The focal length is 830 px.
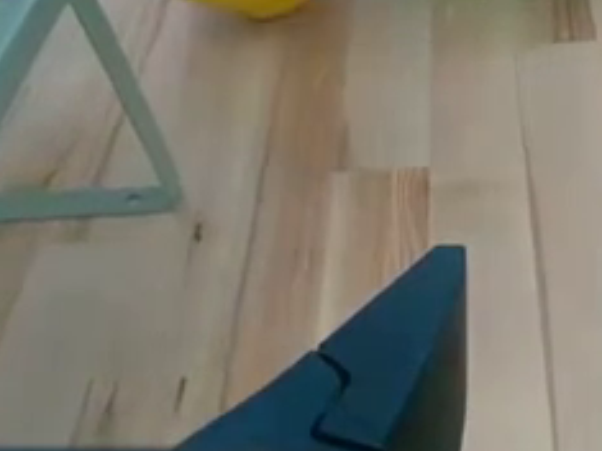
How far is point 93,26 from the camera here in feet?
1.066

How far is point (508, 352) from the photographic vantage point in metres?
0.310

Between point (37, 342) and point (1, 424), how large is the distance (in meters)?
0.035

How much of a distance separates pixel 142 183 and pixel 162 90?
0.064 metres

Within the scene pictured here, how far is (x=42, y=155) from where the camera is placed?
1.458ft

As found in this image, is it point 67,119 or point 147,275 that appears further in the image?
point 67,119

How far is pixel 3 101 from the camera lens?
0.878 feet

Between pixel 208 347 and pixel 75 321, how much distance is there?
62mm

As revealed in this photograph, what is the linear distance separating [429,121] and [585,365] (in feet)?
0.483

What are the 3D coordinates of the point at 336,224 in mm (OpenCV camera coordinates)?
(17, -1, 370)

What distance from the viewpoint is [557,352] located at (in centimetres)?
30.5

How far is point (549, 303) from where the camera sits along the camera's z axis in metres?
0.318

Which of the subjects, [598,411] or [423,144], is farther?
[423,144]

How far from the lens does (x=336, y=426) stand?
64 mm

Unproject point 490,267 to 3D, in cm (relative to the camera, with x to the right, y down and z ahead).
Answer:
(7.8, 1.8, 33.5)

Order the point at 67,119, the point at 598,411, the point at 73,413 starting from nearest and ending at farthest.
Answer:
the point at 598,411
the point at 73,413
the point at 67,119

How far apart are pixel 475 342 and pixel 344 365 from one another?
25.3cm

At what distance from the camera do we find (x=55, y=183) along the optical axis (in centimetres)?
42.8

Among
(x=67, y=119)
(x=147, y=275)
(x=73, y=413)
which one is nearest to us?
(x=73, y=413)

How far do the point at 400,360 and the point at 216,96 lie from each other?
38.1 centimetres

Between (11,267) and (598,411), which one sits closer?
(598,411)

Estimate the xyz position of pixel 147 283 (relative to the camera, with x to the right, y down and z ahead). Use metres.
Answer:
(-0.062, 0.023, 0.376)

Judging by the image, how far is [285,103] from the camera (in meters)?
0.427
